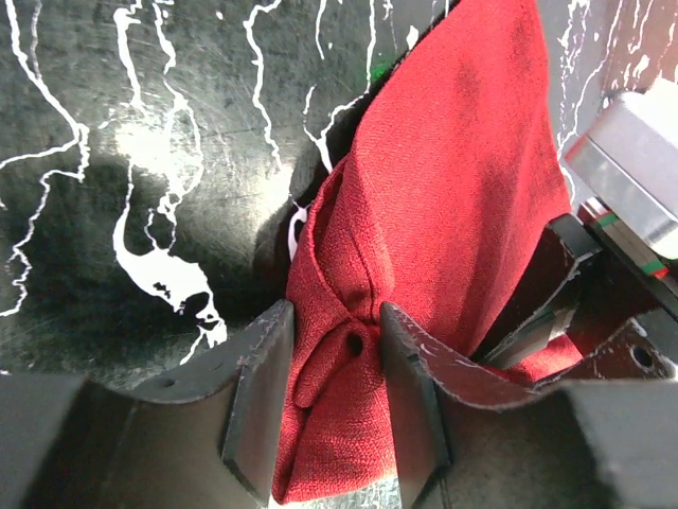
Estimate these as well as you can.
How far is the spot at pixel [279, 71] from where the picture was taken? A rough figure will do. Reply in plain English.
That's 5 inches.
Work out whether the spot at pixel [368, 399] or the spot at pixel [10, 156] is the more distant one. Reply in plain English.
Farther: the spot at pixel [368, 399]
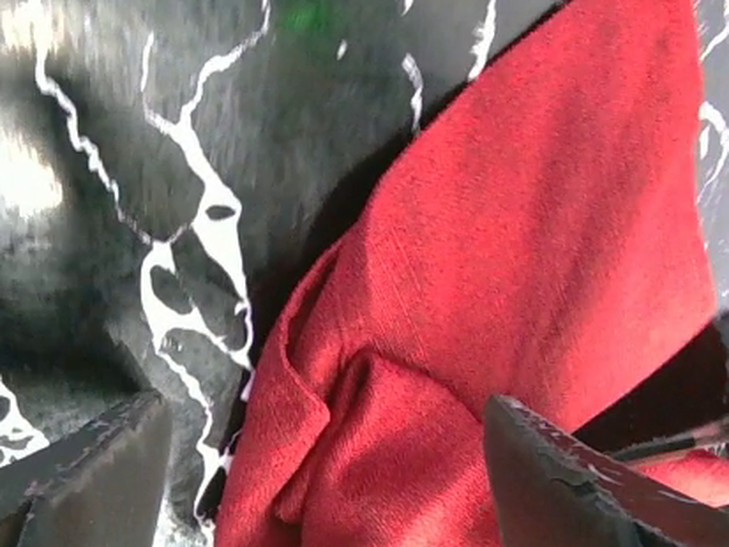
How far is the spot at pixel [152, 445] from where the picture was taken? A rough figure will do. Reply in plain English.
That's 5 inches.
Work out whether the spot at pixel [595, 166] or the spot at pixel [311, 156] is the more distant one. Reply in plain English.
Farther: the spot at pixel [595, 166]
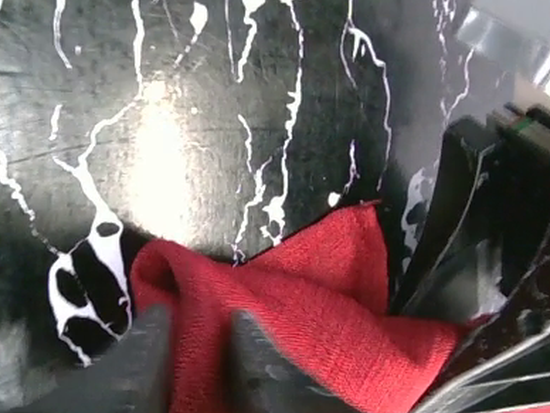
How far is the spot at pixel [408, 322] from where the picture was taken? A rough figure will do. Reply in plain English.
That's 8 inches.
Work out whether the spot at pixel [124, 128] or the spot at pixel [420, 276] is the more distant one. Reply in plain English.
Farther: the spot at pixel [420, 276]
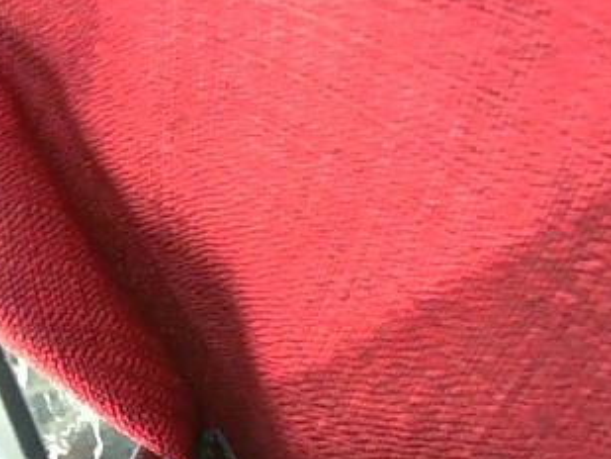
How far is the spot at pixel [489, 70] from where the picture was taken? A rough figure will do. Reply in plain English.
That's 3 inches.
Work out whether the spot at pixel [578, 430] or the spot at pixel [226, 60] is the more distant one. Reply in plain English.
Farther: the spot at pixel [226, 60]
